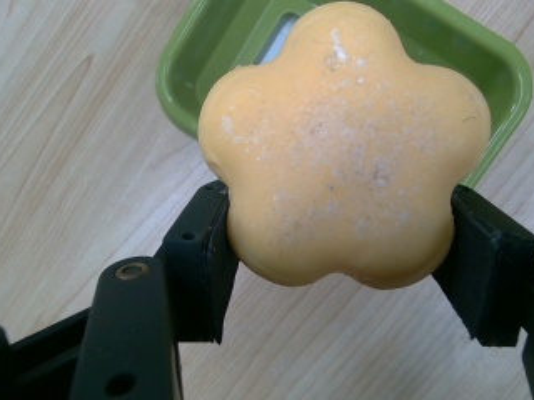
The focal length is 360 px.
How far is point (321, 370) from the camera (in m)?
0.181
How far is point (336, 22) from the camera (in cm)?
7.4
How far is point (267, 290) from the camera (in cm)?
17.9
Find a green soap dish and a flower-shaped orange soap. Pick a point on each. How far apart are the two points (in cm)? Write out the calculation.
Green soap dish: at (226, 34), depth ≈ 16.0 cm
Flower-shaped orange soap: at (342, 132), depth ≈ 7.3 cm
Offset across the image ≈ 7.2 cm
Depth offset = 16.0 - 7.3 = 8.7 cm
Total distance = √(offset across the image² + depth offset²) = √(7.2² + 8.7²) = 11.3 cm
